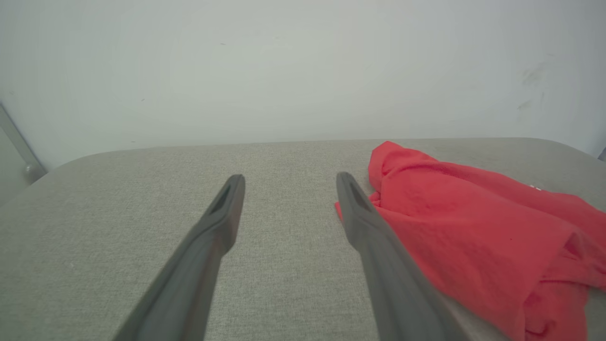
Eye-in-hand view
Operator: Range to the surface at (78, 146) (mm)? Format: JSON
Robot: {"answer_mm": 587}
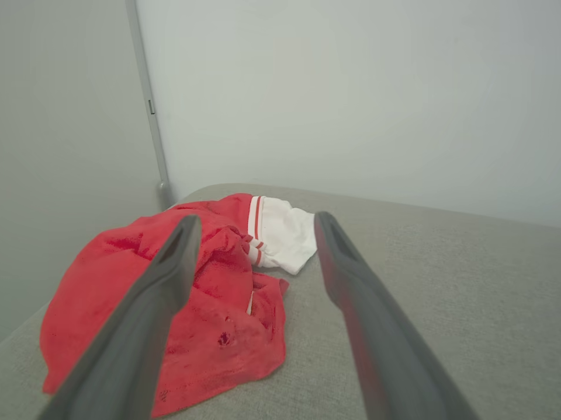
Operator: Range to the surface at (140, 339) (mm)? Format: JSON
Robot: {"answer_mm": 64}
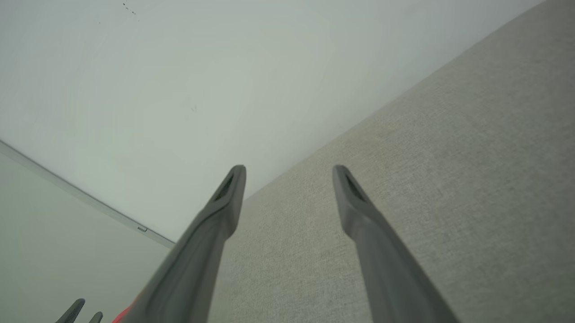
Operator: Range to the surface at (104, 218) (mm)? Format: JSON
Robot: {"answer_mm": 873}
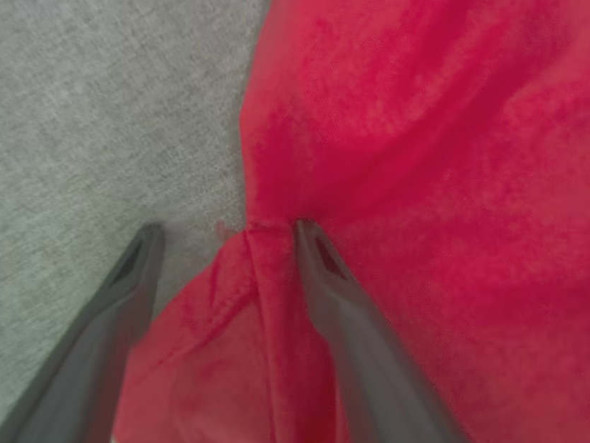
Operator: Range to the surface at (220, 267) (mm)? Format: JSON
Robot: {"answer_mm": 99}
